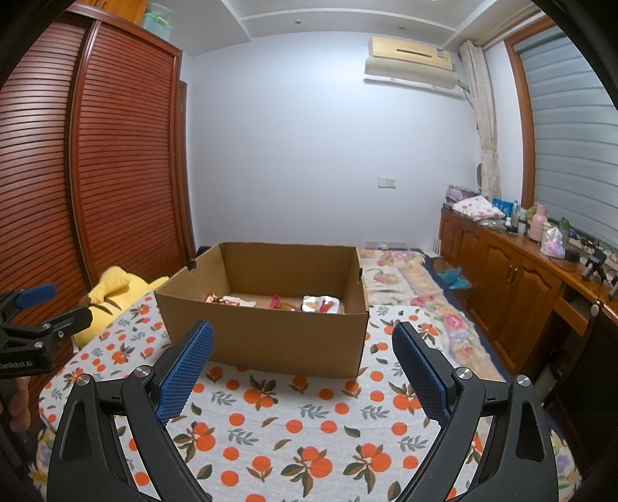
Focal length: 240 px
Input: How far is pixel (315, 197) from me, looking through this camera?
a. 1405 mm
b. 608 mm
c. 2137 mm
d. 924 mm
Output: c.
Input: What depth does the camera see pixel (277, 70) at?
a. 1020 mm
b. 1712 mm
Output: b.
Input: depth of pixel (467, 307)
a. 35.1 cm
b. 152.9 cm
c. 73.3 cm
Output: b.
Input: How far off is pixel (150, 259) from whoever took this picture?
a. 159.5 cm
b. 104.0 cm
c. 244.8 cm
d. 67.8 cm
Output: b.
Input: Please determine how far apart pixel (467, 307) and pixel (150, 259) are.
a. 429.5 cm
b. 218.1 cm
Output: b.
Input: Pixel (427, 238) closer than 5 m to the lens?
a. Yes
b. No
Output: a.
